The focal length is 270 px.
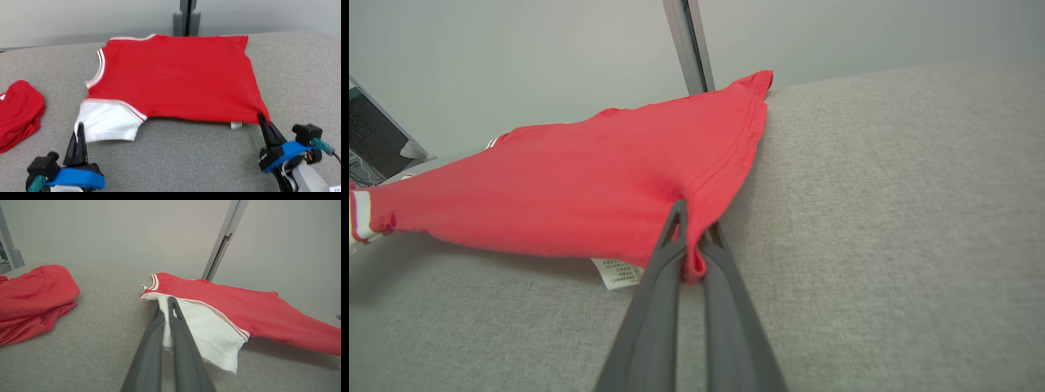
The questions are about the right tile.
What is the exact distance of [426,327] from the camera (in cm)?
16.6

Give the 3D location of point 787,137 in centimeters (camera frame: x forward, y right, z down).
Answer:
(22.2, 7.6, -4.7)

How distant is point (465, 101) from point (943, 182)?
1003mm

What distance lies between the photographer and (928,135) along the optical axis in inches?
7.33

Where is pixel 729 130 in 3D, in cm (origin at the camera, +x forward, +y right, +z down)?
(20.7, 2.6, -4.9)

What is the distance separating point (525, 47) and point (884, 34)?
745mm

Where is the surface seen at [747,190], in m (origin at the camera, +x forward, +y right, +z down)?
(0.184, 0.036, -0.003)

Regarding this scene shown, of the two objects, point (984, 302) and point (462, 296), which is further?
point (462, 296)

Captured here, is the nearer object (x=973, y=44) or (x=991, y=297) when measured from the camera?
(x=991, y=297)

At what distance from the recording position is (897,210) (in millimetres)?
147

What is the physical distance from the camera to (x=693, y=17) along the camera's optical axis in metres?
0.512

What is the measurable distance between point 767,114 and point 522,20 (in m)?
0.604

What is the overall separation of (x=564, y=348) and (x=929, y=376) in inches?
6.39

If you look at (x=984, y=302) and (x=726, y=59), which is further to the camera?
(x=726, y=59)

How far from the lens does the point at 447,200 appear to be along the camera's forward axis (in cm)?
19.8

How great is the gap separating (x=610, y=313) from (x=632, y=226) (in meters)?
0.048

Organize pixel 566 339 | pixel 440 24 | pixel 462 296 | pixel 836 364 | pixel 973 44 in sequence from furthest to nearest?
pixel 440 24, pixel 973 44, pixel 462 296, pixel 566 339, pixel 836 364

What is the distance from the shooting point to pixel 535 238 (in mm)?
157

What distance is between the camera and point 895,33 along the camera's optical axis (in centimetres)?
47.1

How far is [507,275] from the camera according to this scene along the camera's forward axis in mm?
180

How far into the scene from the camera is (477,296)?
17.3cm

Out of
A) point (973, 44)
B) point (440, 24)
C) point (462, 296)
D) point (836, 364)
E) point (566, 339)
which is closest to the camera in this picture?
point (836, 364)

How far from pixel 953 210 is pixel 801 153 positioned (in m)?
0.095
